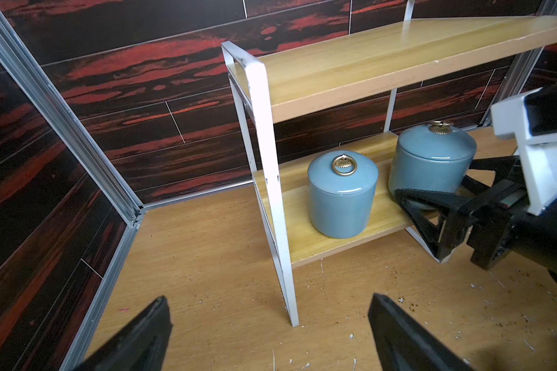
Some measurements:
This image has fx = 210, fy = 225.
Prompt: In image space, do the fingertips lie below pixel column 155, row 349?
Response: No.

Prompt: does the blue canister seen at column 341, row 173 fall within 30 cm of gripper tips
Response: Yes.

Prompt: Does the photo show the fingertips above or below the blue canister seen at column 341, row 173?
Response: Below.

